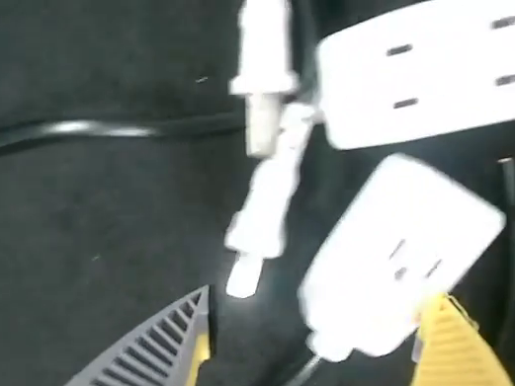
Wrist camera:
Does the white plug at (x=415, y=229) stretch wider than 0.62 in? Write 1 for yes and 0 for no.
1

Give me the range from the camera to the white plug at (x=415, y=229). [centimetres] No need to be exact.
Around 11 cm.

